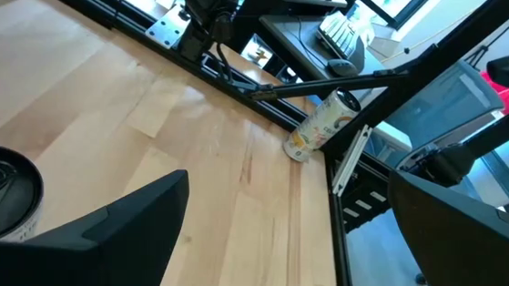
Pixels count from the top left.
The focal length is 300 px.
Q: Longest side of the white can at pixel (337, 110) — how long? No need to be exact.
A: It measures roughly 0.16 m.
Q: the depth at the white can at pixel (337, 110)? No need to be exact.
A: That's 0.49 m.
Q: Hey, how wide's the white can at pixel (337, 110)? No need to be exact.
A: It's about 0.05 m across.
